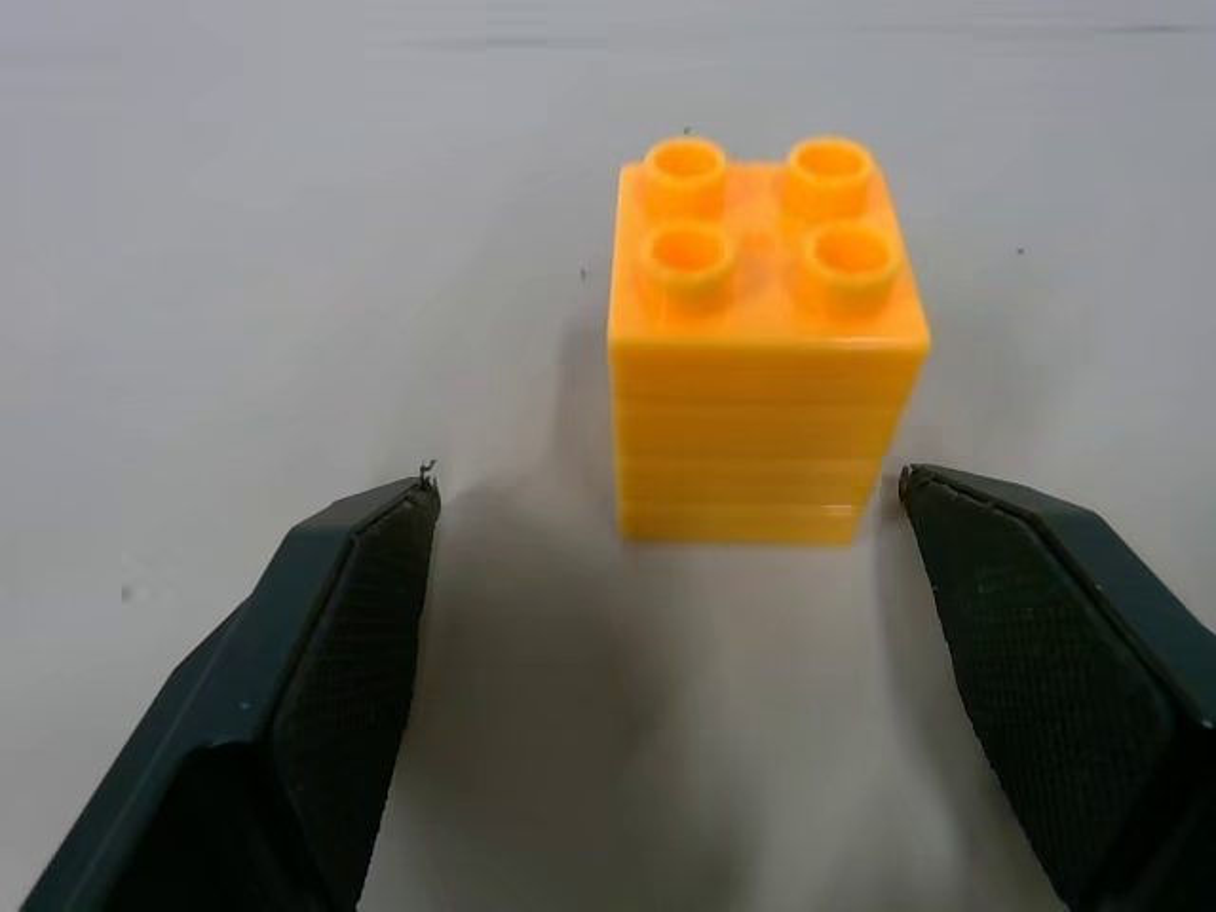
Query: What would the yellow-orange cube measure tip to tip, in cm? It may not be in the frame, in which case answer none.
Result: 4.7
